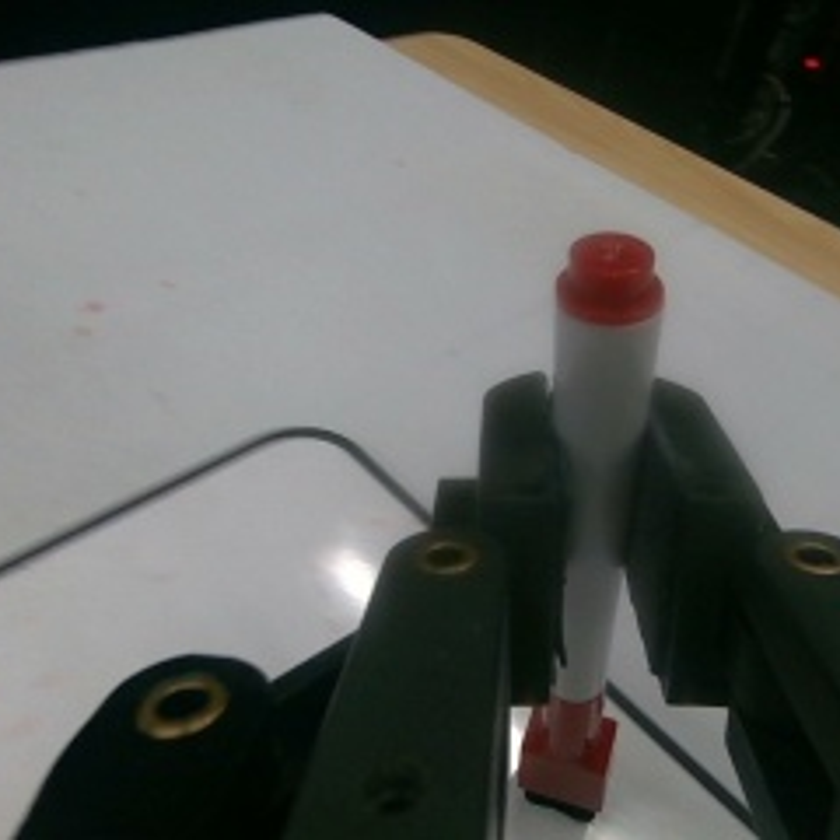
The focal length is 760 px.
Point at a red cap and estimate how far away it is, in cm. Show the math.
Location: (614, 285)
Edge pixels: (610, 232), (610, 327)
Apparent size = 327 - 232 = 95 px
True size ≈ 1.0 cm
Distance from the camera = focal length × true size / apparent size = 760 × 1.0 / 95 = 8.0 cm
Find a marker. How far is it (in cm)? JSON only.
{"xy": [596, 474], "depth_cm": 9.1}
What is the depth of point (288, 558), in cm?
18.1
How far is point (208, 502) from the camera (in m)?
0.189
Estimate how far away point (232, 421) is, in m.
0.214
